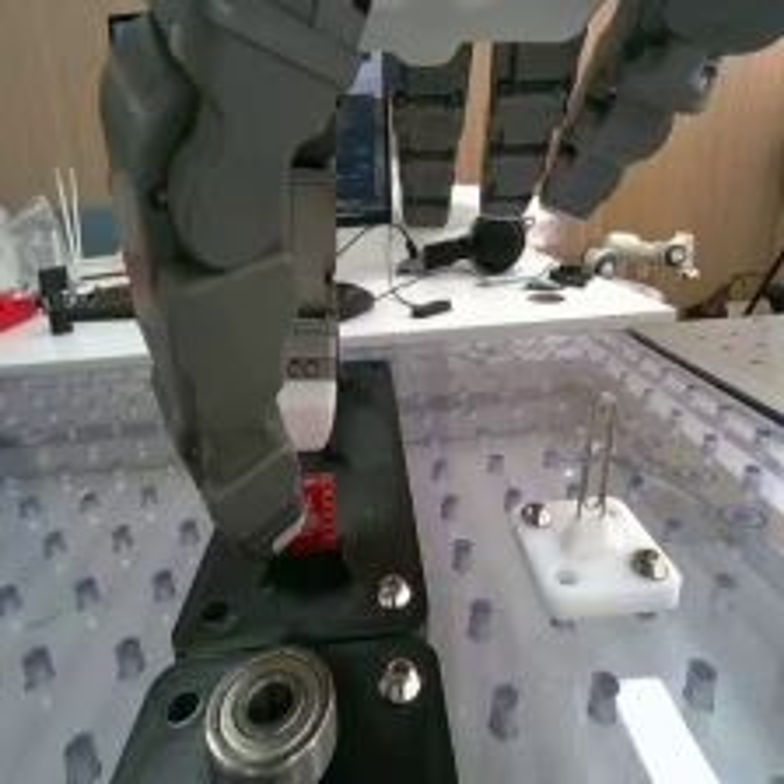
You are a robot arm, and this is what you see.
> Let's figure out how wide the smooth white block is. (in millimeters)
about 39 millimeters
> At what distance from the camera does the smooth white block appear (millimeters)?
about 134 millimeters
